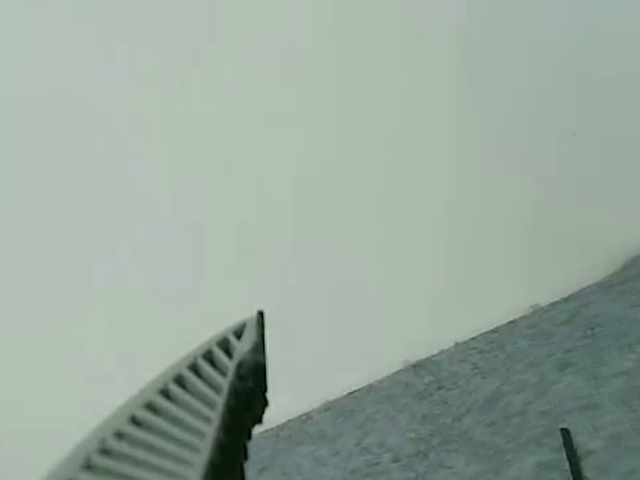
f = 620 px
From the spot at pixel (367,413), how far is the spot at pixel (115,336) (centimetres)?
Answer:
Looks like 20.5 cm.
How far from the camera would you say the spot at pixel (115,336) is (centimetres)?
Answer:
Looks like 48.7 cm.
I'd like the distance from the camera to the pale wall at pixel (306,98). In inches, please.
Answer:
18.5 in, roughly.
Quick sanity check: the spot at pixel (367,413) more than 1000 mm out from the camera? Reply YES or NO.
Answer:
NO
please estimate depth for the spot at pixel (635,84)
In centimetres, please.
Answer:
51.0 cm.
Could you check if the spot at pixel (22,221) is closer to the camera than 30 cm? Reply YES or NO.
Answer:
NO
